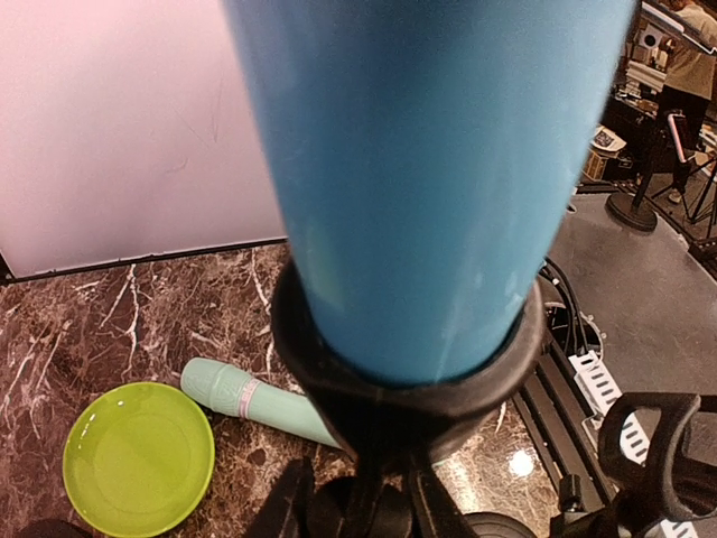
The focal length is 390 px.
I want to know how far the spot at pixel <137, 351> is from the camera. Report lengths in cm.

37.1 cm.

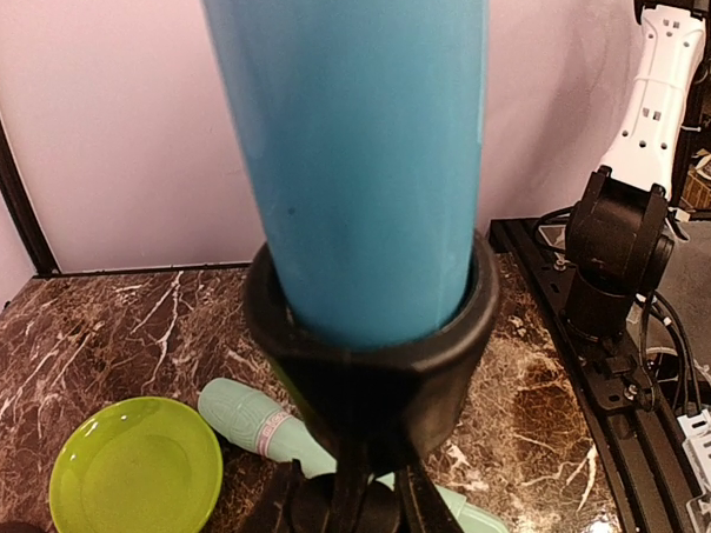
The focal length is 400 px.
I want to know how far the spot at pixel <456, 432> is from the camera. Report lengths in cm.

27.9 cm.

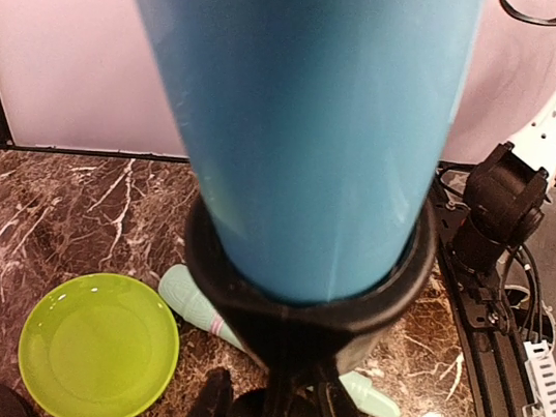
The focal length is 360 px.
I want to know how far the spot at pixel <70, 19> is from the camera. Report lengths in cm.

40.7 cm.

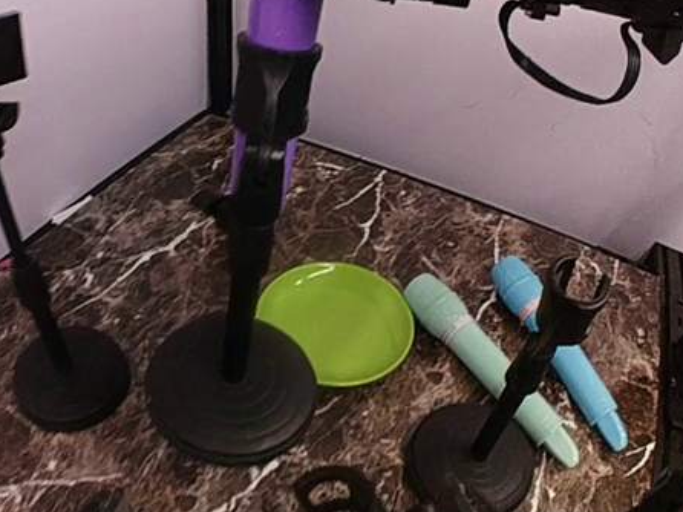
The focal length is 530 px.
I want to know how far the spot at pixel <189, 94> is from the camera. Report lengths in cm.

78.1 cm.

